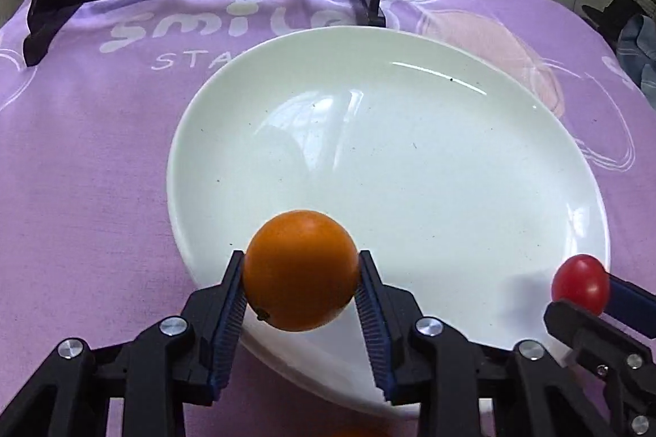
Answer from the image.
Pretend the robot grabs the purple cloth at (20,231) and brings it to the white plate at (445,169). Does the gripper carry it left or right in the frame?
Right

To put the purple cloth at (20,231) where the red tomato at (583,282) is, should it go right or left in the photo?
Right

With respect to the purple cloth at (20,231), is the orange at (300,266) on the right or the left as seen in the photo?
Right

